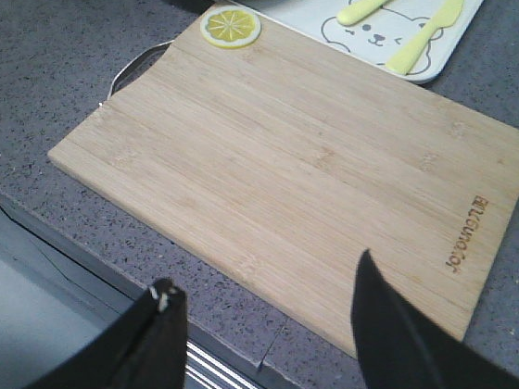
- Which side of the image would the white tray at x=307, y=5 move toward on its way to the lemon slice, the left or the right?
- left
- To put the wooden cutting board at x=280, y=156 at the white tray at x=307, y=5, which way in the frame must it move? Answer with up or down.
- up
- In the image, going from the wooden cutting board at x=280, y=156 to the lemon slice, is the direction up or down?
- up
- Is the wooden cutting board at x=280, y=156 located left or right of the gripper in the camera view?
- right
